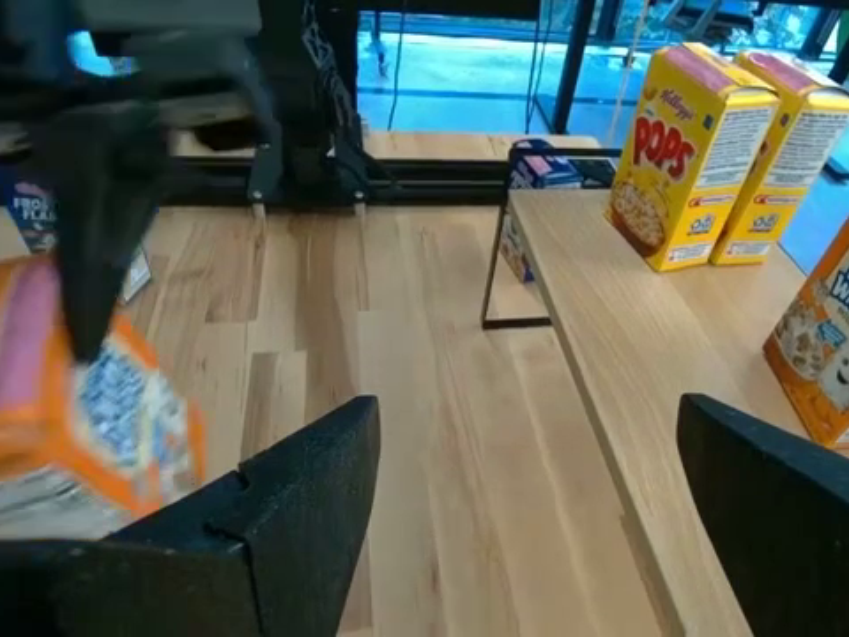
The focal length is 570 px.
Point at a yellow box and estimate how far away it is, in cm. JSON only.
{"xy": [818, 105], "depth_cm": 32.0}
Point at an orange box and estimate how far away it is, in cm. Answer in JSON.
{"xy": [55, 443], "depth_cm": 16.5}
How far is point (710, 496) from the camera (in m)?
0.093
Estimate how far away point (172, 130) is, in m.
0.202
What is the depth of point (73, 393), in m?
0.177
